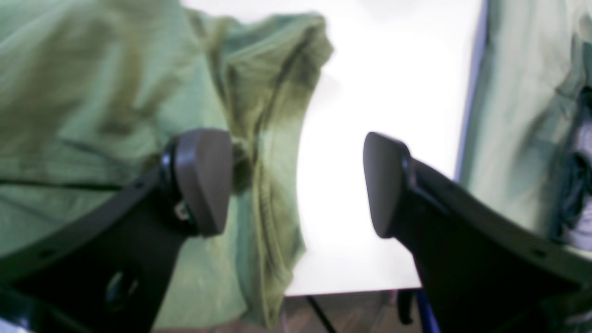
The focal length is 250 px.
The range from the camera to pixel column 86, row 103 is twelve centimetres.
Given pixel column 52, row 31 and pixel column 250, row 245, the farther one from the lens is pixel column 250, row 245.
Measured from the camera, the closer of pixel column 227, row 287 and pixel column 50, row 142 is pixel column 50, row 142.
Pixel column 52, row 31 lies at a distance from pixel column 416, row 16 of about twenty-three centimetres.
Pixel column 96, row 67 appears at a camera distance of eleven centimetres.
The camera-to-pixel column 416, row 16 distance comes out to twenty-one centimetres.
